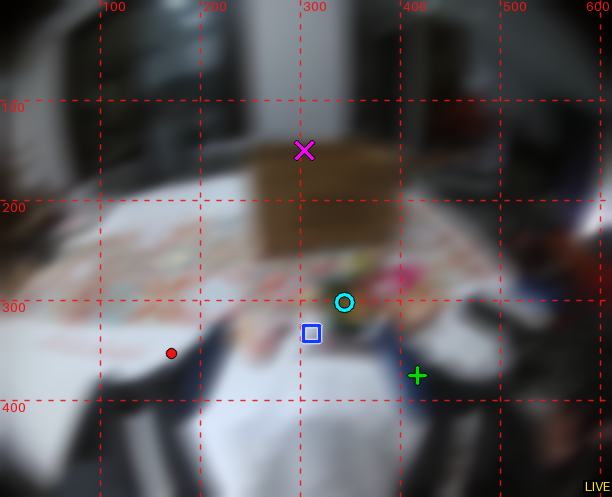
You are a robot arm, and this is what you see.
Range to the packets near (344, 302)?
269 mm

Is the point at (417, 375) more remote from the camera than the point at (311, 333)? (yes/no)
no

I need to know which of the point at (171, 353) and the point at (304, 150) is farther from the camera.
the point at (304, 150)

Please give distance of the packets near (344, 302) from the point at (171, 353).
217 mm

